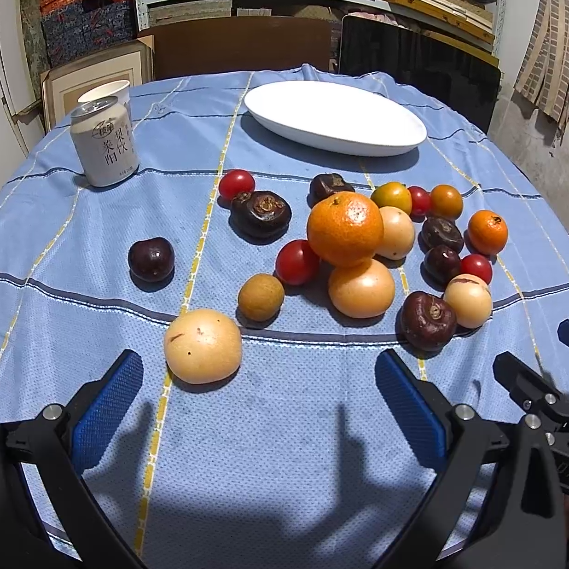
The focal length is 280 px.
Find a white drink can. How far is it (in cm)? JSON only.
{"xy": [100, 123], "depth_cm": 21.2}
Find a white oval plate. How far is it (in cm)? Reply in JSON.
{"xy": [332, 117], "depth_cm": 37.3}
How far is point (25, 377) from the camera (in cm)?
13.9
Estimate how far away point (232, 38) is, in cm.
95.7
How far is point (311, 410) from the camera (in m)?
0.14
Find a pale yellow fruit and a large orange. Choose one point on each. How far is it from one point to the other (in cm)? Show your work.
Pale yellow fruit: pixel (202, 343), depth ≈ 13.5 cm
Large orange: pixel (345, 224), depth ≈ 14.6 cm
Difference in the image plane ≈ 9.6 cm
Depth difference = 14.6 - 13.5 = 1.1 cm
Distance = √(difference in the image plane² + depth difference²) = √(9.6² + 1.1²) = 9.7 cm
